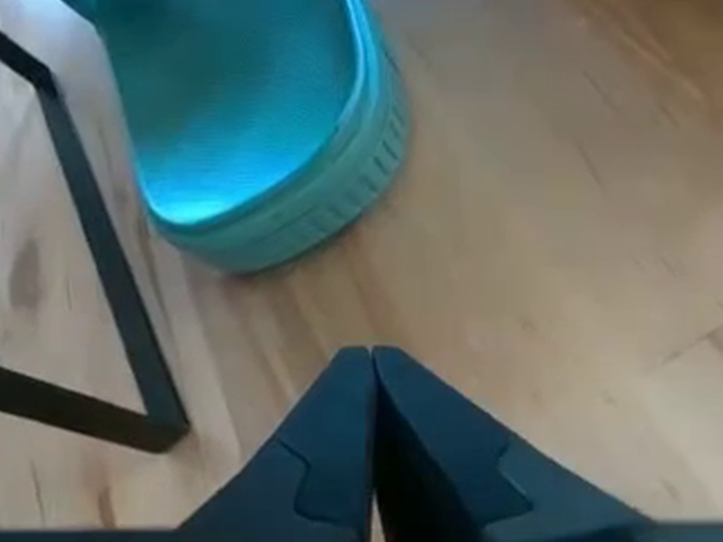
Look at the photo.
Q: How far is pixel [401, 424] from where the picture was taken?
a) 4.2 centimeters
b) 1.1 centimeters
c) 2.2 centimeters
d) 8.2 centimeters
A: d)
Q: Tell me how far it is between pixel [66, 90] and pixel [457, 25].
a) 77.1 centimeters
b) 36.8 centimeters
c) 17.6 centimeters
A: c)
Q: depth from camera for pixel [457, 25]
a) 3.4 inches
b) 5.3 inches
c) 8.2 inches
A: c)
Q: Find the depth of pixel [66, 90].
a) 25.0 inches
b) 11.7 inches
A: b)
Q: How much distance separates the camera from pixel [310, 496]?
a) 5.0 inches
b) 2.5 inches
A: b)
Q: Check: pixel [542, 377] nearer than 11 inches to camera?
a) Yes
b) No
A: a)
